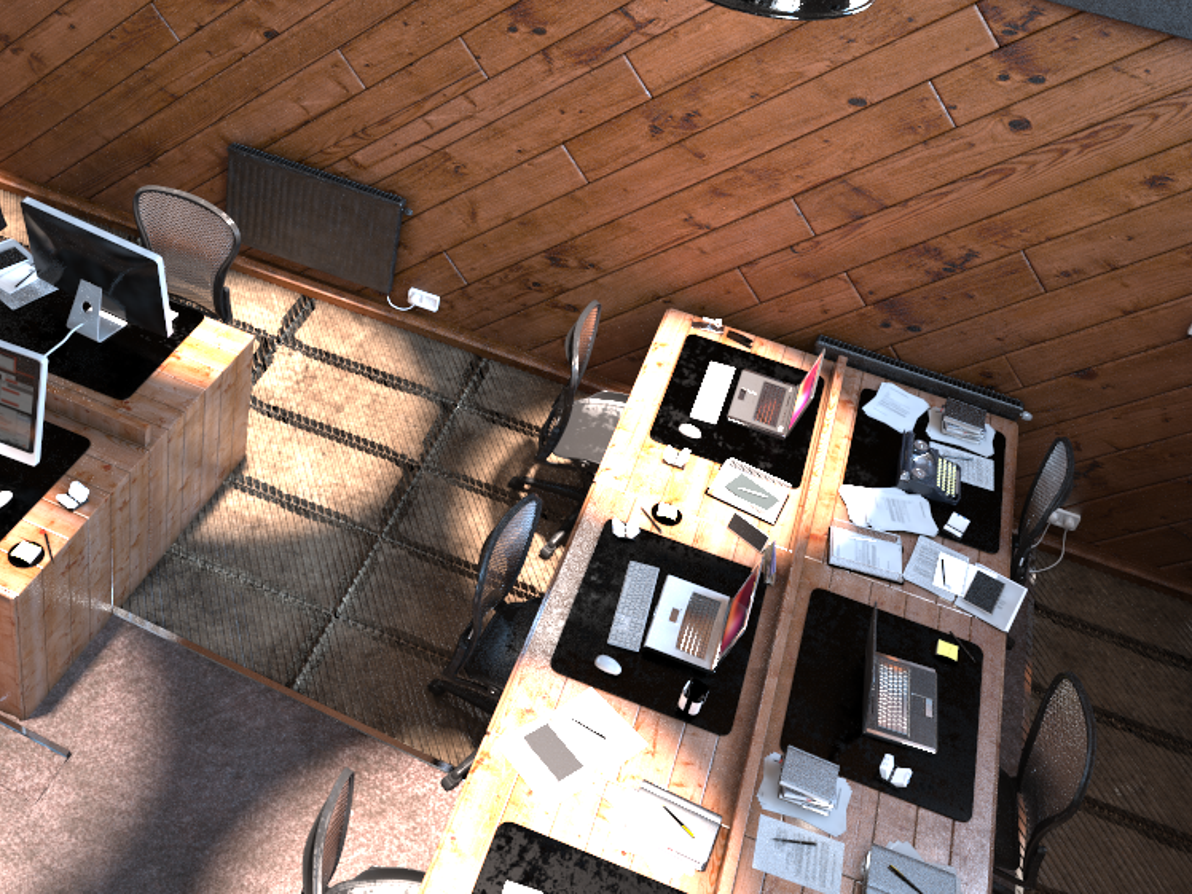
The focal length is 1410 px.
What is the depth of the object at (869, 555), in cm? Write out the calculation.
Edges: (828, 542), (902, 561)
True size: about 31.4 cm
Size in the image = sqrt((902 - 828)^2 + (561 - 542)^2) = 76 px
Distance = focal length * true size / size in the image = 1410 * 31.4 / 76 = 582.6 cm
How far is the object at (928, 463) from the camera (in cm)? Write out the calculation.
Edges: (905, 432), (955, 505)
True size: about 39.1 cm
Size in the image = sqrt((955 - 905)^2 + (505 - 432)^2) = 88 px
Distance = focal length * true size / size in the image = 1410 * 39.1 / 88 = 626.5 cm
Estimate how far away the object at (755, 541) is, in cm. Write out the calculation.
Edges: (733, 514), (775, 575)
True size: about 30.0 cm
Size in the image = sqrt((775 - 733)^2 + (575 - 514)^2) = 74 px
Distance = focal length * true size / size in the image = 1410 * 30.0 / 74 = 571.6 cm
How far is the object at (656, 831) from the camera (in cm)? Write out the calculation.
Edges: (605, 794), (713, 846)
True size: about 39.6 cm
Size in the image = sqrt((713 - 605)^2 + (846 - 794)^2) = 120 px
Distance = focal length * true size / size in the image = 1410 * 39.6 / 120 = 465.3 cm
